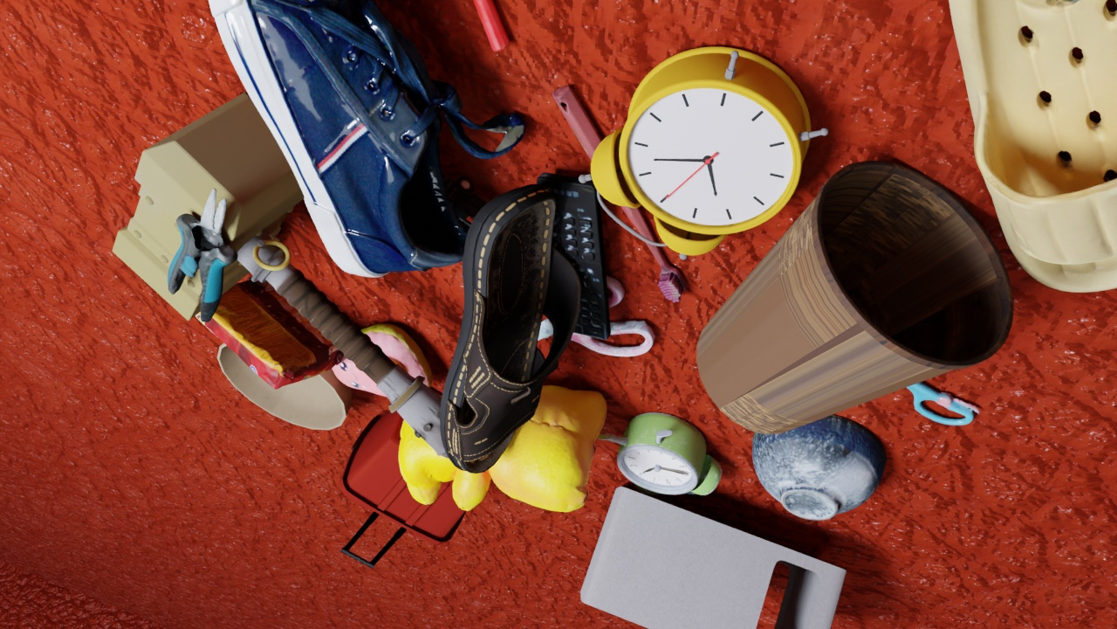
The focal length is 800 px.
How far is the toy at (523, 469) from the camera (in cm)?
75.2
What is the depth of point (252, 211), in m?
0.623
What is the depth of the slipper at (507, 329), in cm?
60.5
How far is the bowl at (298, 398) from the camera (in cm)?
88.0
